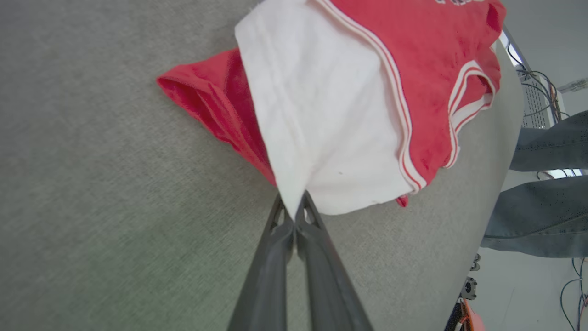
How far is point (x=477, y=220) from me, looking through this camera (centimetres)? 23.4 centimetres.
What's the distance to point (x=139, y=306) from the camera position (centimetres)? 10.8 centimetres.
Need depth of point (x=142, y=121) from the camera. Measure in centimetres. 12.3 centimetres.
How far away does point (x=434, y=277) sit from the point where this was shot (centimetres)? 19.5 centimetres.
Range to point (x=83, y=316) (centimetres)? 10.0 centimetres.
